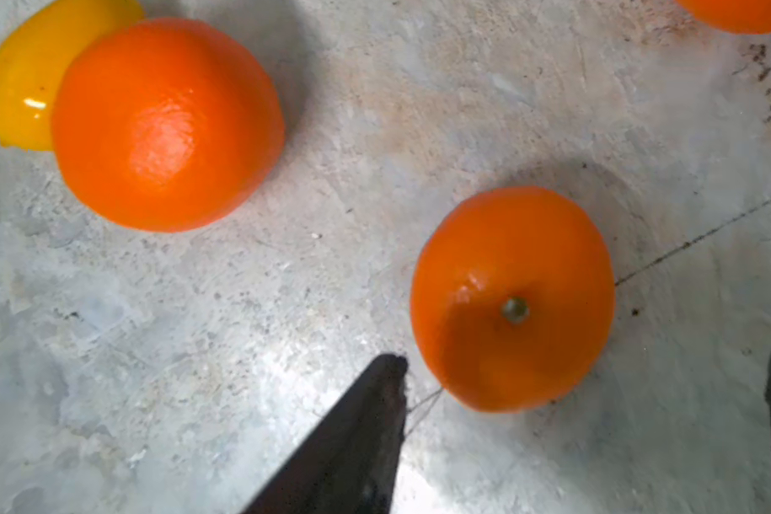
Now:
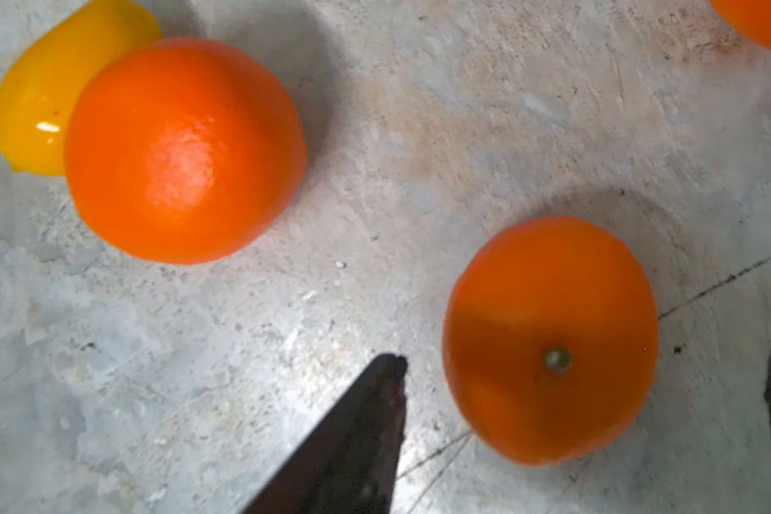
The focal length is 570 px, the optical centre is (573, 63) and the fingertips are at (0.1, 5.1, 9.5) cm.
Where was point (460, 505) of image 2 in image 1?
[429, 460]
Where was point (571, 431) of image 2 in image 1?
[530, 381]
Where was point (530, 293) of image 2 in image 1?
[492, 253]
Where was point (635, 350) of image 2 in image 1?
[591, 305]
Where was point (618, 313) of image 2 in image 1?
[576, 271]
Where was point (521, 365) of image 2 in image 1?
[483, 318]
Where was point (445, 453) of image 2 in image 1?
[415, 412]
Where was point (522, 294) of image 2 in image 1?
[484, 254]
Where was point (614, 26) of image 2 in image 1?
[578, 10]
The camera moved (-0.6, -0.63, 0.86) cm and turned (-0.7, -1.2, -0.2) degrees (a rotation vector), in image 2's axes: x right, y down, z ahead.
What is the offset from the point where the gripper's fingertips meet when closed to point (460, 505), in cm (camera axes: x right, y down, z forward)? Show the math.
In image 1: (429, 460)
Lens distortion: small
With the camera's turn undone = (429, 460) rotated by (0.7, 1.2, 0.2) degrees = (441, 447)
Parallax in y = 447 - 505 = -58 px
Pixels from centre = 447 - 63 = 384 px
Depth = (focal length · move down - pixels from centre · move ahead) / parallax = (570 · (-0.63) - 384 · 0.86) / (-58) = (-359.1 - 330.24) / (-58) = -689.34 / (-58) = 11.9 cm
Right of the camera ≈ -2.4 cm
Down from the camera ≈ 8.6 cm
Offset = (right, down, depth) - fingertips = (-2.4, 8.6, 11.9) - (0.1, 5.1, 9.5) = (-2.5, 3.5, 2.4) cm
If I closed now, would that point be between the fingertips? no
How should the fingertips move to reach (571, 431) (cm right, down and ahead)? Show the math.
In image 1: (530, 381)
Lens distortion: small
With the camera's turn undone = (530, 381) rotated by (0.7, 1.2, 0.2) degrees = (541, 371)
Parallax in y = 371 - 431 = -60 px
Pixels from centre = 371 - 63 = 308 px
Depth = (focal length · move down - pixels from centre · move ahead) / parallax = (570 · (-0.63) - 308 · 0.86) / (-60) = (-359.1 - 264.88) / (-60) = -623.98 / (-60) = 10.4 cm
Right of the camera ≈ -0.1 cm
Down from the camera ≈ 6.3 cm
Offset = (right, down, depth) - fingertips = (-0.1, 6.3, 10.4) - (0.1, 5.1, 9.5) = (-0.2, 1.2, 0.9) cm
If I closed now, would that point be between the fingertips? maybe
